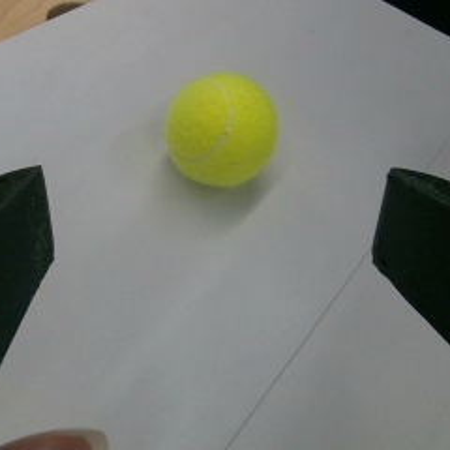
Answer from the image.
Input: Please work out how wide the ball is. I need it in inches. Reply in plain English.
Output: The estimated width of the ball is 2.5 in.
